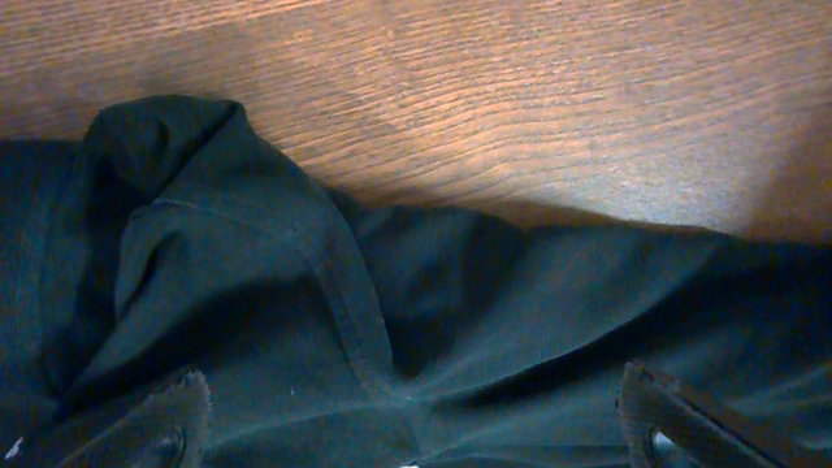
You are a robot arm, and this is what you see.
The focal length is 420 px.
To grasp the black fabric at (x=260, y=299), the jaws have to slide left.
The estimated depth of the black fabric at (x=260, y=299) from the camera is 6 in.
